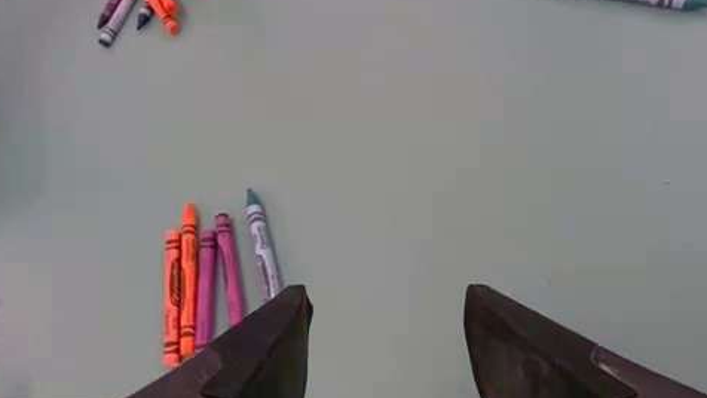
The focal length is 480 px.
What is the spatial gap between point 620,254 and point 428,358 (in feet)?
0.30

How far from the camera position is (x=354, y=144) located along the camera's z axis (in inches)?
10.96

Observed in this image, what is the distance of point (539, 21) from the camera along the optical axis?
274 mm

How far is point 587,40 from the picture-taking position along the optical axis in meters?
0.26

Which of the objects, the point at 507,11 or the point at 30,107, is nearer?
the point at 507,11

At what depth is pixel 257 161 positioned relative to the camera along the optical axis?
0.978 feet

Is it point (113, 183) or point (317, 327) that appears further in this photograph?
point (113, 183)

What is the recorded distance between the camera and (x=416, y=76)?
28.6 centimetres

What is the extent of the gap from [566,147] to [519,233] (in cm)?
5.0

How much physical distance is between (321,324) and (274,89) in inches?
6.47

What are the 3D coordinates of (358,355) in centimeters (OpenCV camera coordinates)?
(0.2, 7.3, 22.0)

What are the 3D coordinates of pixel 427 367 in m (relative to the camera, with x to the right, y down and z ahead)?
(0.032, 0.074, 0.208)

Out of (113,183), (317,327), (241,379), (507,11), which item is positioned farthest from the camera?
(113,183)

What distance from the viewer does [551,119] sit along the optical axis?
24.4 centimetres

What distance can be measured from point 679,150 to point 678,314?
0.07 meters

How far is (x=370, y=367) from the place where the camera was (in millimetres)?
216

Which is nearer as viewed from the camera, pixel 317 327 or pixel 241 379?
pixel 241 379

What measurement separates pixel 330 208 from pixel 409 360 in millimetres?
92

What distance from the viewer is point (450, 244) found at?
0.23 metres

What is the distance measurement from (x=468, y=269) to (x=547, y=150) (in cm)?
7.1

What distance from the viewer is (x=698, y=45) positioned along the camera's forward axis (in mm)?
236

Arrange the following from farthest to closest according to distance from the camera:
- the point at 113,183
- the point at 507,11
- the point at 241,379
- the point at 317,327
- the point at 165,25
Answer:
the point at 165,25 > the point at 113,183 > the point at 507,11 > the point at 317,327 > the point at 241,379

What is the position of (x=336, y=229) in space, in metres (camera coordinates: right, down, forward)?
(-0.009, 0.016, 0.256)
